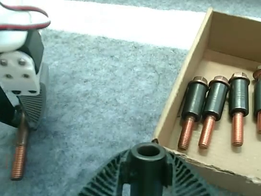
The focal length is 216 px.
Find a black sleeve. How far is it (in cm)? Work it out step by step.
Pixel: (145, 177)
Edges: (128, 180), (168, 175)
Apparent size = √((168 - 128)² + (180 - 175)²) = 40 px
Physical size ≈ 2.2 cm
Distance from the camera = focal length × physical size / apparent size = 216 × 2.2 / 40 = 11.9 cm
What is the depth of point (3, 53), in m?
0.135
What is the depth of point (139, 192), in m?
0.117
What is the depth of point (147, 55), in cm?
25.1
